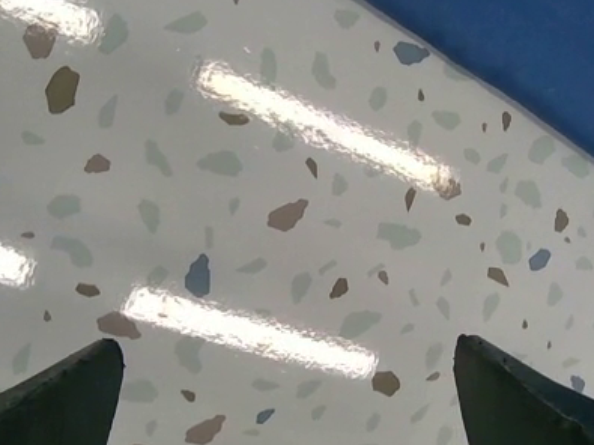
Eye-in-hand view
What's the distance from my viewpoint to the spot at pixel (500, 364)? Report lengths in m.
0.115

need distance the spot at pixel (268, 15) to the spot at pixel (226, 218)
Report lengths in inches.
3.8

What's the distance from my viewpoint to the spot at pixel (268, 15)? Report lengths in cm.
27.3

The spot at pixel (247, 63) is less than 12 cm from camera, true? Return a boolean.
false

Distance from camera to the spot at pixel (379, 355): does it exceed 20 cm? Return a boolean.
true

